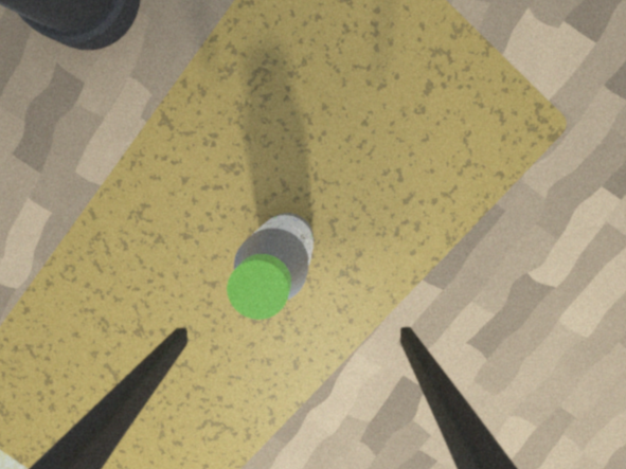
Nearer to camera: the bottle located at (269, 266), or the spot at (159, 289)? The bottle located at (269, 266).
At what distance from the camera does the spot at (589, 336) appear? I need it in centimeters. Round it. 30 centimeters.
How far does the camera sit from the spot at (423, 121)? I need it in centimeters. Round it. 27 centimeters.
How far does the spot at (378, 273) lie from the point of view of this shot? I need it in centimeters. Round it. 29 centimeters.
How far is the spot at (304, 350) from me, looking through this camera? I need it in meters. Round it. 0.31 meters.
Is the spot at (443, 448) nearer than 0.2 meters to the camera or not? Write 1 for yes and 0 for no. 0
